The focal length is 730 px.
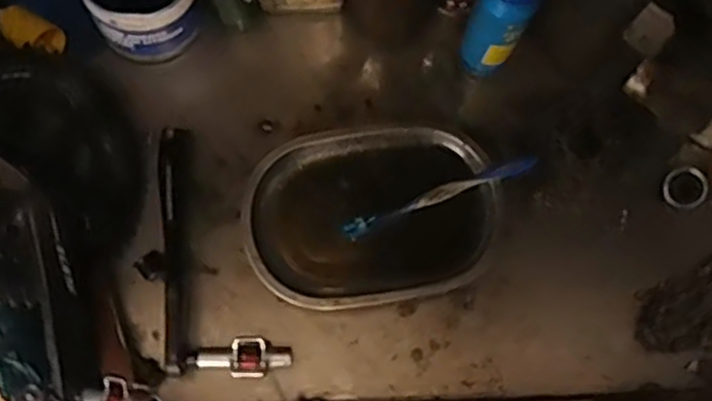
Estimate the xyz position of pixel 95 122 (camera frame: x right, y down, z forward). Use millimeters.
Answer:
(-221, -66, 616)

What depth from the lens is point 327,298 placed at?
0.61 metres

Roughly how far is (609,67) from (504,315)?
0.25m

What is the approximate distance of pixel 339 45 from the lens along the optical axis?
2.273 ft

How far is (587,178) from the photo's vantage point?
25.69 inches

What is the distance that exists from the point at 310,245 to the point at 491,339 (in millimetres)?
175

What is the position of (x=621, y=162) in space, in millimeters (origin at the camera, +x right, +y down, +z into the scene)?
(238, -34, 651)

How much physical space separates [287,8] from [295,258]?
235 mm

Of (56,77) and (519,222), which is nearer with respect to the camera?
(56,77)

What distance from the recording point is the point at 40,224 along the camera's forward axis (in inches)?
21.88

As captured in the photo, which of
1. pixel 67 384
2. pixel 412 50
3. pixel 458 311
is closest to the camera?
pixel 67 384

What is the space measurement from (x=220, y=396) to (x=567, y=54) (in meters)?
0.43

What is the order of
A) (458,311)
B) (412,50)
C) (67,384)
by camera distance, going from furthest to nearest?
(412,50) → (458,311) → (67,384)

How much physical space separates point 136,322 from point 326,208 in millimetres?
191

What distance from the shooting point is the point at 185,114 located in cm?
68.4

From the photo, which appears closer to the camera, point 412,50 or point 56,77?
point 56,77

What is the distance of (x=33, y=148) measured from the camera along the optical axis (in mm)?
570

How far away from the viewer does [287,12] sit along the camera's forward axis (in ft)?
2.25

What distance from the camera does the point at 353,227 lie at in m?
0.62

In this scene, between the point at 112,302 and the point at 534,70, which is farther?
the point at 534,70

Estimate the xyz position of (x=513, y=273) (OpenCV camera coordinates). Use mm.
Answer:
(139, 64, 640)

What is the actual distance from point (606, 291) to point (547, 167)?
12.1 cm

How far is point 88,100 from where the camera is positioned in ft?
1.99
